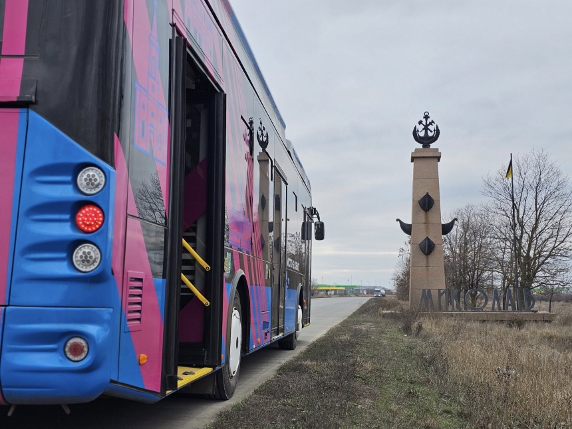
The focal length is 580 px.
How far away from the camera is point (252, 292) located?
7219mm

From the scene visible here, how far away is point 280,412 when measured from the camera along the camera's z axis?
18.7 ft

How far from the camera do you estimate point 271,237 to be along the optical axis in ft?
28.7

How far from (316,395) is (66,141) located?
4241mm

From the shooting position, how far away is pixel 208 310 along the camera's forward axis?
5.55m

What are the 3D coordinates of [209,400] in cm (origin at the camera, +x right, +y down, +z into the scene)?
(-87, 211, 656)

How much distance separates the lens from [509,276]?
3475 cm

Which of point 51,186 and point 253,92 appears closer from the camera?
point 51,186

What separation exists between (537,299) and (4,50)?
129 feet

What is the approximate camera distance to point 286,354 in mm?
11719

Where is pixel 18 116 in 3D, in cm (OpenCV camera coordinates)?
(-159, -58, 343)

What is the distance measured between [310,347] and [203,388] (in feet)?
21.2

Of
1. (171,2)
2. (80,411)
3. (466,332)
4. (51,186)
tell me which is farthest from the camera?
(466,332)

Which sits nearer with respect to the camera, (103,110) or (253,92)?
(103,110)

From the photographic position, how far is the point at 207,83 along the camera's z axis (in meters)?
5.56

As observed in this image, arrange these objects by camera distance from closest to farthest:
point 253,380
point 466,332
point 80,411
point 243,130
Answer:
point 80,411, point 243,130, point 253,380, point 466,332

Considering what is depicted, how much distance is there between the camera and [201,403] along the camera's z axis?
641 cm

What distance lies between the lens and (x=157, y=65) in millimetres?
4129

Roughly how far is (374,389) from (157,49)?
16.2 ft

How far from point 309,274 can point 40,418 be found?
31.5 ft

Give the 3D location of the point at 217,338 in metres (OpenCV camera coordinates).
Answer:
(-0.66, 1.19, 5.52)

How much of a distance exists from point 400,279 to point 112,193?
204 ft
